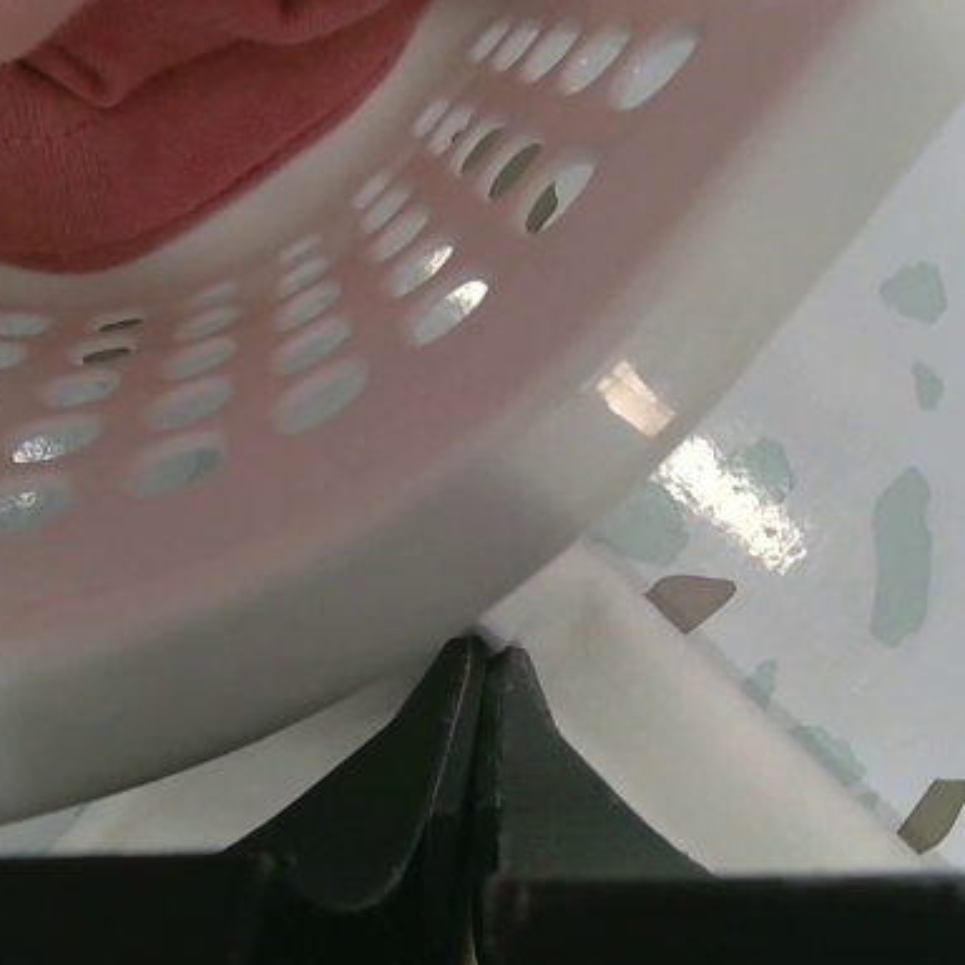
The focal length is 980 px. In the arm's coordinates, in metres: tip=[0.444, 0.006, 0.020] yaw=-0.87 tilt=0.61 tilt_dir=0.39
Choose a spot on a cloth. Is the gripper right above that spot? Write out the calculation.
Cloth: at (260, 18)
Going straight down, the gripper lands at: (478, 644)
Gap right in the picture ≈ -0.028 m
Gap up in the picture ≈ 0.085 m
Picture right, in the arm's axes = (cos(yaw), sin(yaw)) = (cos(-0.87), sin(-0.87)) = (0.645, -0.764)
Picture up, in the arm's axes = (-sin(yaw), cos(yaw)) = (0.764, 0.645)
Move = gap right · picture right + gap up · picture up = -0.028 · (0.645, -0.764) + 0.085 · (0.764, 0.645) = (0.047, 0.076) m
New position = tip + move = (0.444, 0.006) + (0.047, 0.076) = (0.491, 0.082) m
Length of the move = √(0.047² + 0.076²) = 0.089 m
Lined up (within 0.02 m)? 0.089 ≥ 0.02, so no
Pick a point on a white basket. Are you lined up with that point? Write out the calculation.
White basket: at (64, 534)
Going straight down, the gripper lands at: (478, 644)
Gap right in the picture ≈ -0.041 m
Gap up in the picture ≈ 0.043 m
Picture right, in the arm's axes = (cos(yaw), sin(yaw)) = (cos(-0.87), sin(-0.87)) = (0.645, -0.764)
Picture up, in the arm's axes = (-sin(yaw), cos(yaw)) = (0.764, 0.645)
Move = gap right · picture right + gap up · picture up = -0.041 · (0.645, -0.764) + 0.043 · (0.764, 0.645) = (0.006, 0.059) m
New position = tip + move = (0.444, 0.006) + (0.006, 0.059) = (0.450, 0.065) m
Length of the move = √(0.006² + 0.059²) = 0.059 m
Lined up (within 0.02 m)? 0.059 ≥ 0.02, so no
